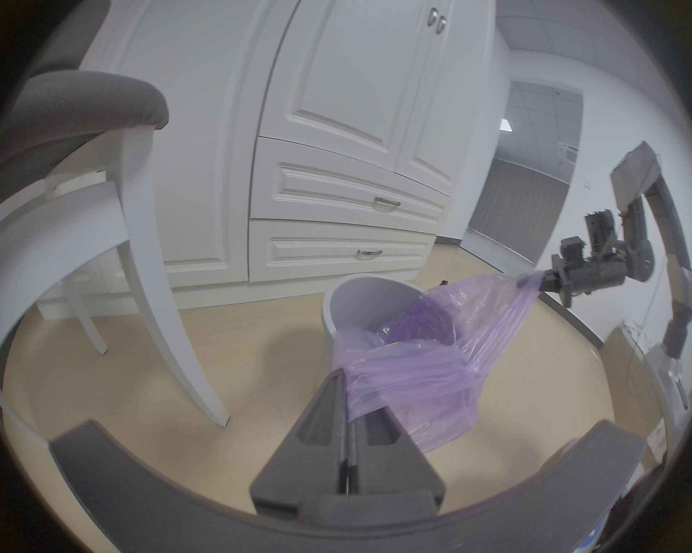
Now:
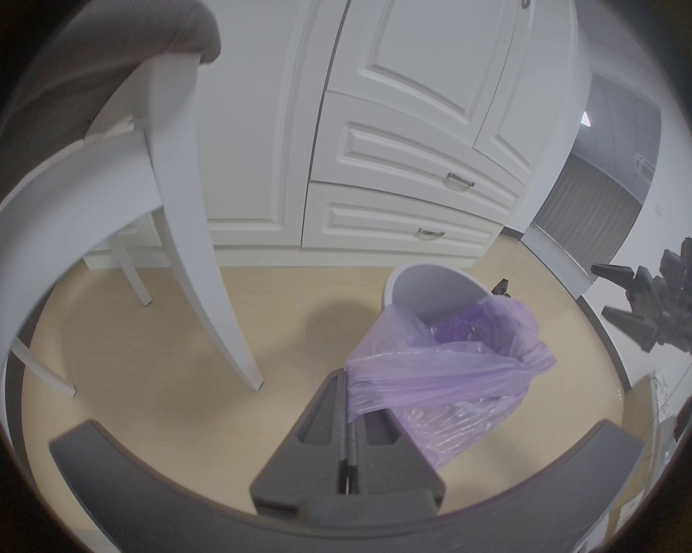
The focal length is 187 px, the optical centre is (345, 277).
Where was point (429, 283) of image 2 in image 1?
[367, 294]
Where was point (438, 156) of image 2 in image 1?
[364, 184]
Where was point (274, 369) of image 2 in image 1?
[238, 404]
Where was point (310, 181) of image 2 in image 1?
[250, 219]
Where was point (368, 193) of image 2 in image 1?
[304, 225]
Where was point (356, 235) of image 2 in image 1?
[300, 265]
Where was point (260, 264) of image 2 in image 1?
[211, 304]
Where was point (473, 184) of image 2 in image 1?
[399, 203]
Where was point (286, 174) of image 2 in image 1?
[228, 214]
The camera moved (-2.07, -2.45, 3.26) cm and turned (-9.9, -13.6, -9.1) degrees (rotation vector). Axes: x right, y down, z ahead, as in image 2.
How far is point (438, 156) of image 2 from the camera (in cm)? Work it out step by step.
Match in image 1: (364, 184)
Lens distortion: too large to triangulate
Estimated depth ≈ 38.1 cm
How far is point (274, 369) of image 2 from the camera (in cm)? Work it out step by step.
Match in image 1: (238, 404)
Lens distortion: too large to triangulate
Estimated depth ≈ 33.7 cm
